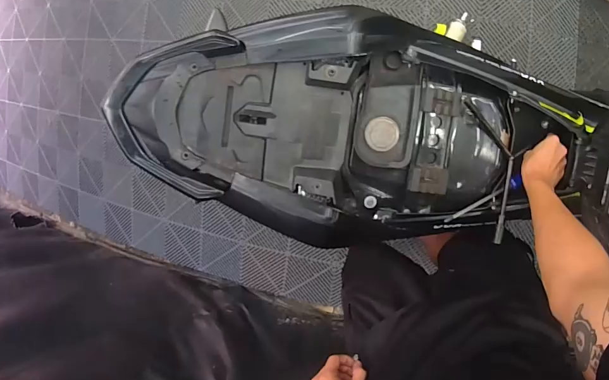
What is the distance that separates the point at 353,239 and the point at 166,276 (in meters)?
1.12

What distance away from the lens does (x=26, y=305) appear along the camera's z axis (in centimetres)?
115.2

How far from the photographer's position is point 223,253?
162.0 centimetres

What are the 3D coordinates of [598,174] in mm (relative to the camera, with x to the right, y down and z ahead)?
(470, -4, 494)

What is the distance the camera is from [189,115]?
56.3cm

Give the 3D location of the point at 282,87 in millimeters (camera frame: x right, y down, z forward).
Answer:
(-33, -151, 564)

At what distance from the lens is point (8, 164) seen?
1920 mm

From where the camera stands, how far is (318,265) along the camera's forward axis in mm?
1554

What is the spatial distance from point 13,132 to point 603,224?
265.2 centimetres

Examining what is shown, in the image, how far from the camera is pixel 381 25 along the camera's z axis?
0.55 m

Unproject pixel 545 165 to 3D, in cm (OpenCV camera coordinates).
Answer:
(38.7, -2.6, 54.0)

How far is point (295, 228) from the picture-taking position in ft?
2.09

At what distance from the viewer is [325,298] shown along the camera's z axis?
1585 mm

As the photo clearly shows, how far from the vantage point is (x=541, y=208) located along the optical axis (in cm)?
47.1

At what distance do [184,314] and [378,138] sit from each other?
107.0cm
